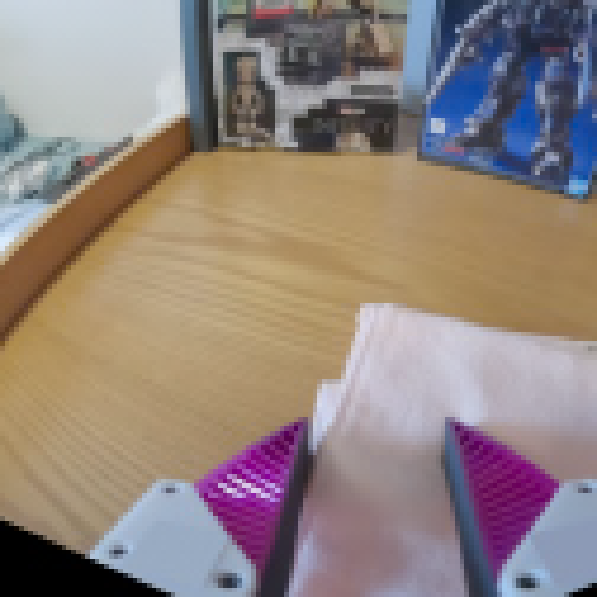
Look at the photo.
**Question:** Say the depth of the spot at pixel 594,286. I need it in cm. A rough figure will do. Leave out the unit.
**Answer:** 27

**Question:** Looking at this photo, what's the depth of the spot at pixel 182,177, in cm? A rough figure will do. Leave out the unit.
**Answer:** 41

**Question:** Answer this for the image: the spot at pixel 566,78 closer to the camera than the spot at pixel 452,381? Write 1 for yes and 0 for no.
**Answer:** 0

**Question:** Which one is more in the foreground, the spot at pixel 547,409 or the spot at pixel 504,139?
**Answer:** spot at pixel 547,409

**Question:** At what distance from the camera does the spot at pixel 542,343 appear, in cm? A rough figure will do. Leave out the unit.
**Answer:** 23

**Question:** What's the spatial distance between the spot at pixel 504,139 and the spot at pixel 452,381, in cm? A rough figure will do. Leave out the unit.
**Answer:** 27

